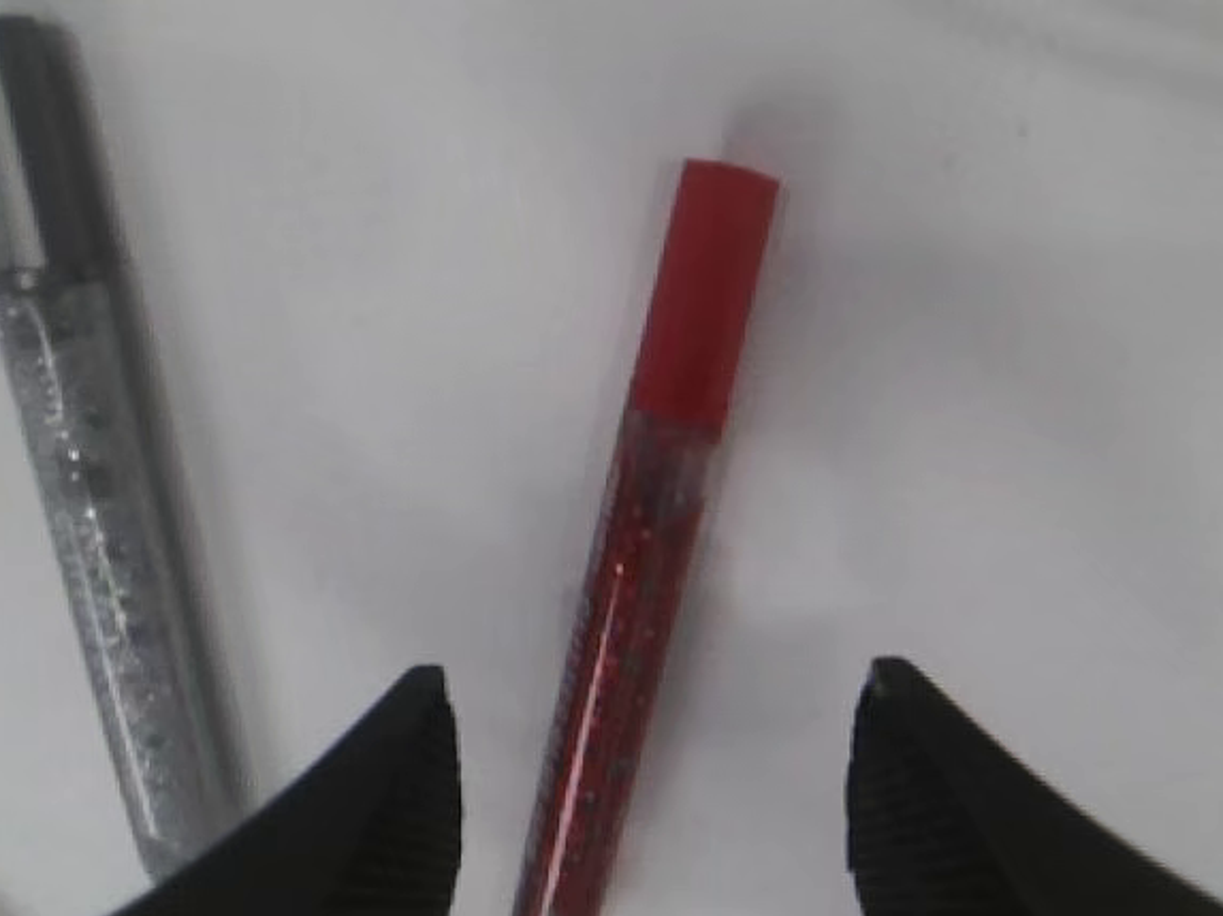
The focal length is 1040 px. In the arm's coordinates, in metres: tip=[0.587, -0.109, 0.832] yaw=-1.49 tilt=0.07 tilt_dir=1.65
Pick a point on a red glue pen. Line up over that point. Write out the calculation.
Red glue pen: pixel (722, 214)
Going straight down, the gripper lands at: (657, 576)
Offset right in the picture ~ 0.007 m
Offset up in the picture ~ 0.050 m
Picture right, in the arm's axes = (cos(yaw), sin(yaw)) = (cos(-1.49), sin(-1.49)) = (0.081, -0.997)
Picture up, in the arm's axes = (-sin(yaw), cos(yaw)) = (0.997, 0.081)
Move = offset right * picture right + offset up * picture up = 0.007 * (0.081, -0.997) + 0.050 * (0.997, 0.081) = (0.050, -0.003) m
Target = tip + move = (0.587, -0.109) + (0.050, -0.003) = (0.637, -0.112) m
Distance to move = sqrt(0.050**2 + (-0.003)**2) = 0.050 m
Lined up already (within 0.02 m)? 0.050 >= 0.02, so no
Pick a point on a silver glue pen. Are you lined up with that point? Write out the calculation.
Silver glue pen: pixel (52, 276)
Going straight down, the gripper lands at: (657, 576)
Offset right in the picture ~ -0.079 m
Offset up in the picture ~ 0.040 m
Picture right, in the arm's axes = (cos(yaw), sin(yaw)) = (cos(-1.49), sin(-1.49)) = (0.081, -0.997)
Picture up, in the arm's axes = (-sin(yaw), cos(yaw)) = (0.997, 0.081)
Move = offset right * picture right + offset up * picture up = -0.079 * (0.081, -0.997) + 0.040 * (0.997, 0.081) = (0.033, 0.082) m
Target = tip + move = (0.587, -0.109) + (0.033, 0.082) = (0.620, -0.027) m
Distance to move = sqrt(0.033**2 + 0.082**2) = 0.088 m
Lined up (within 0.02 m)? 0.088 >= 0.02, so no
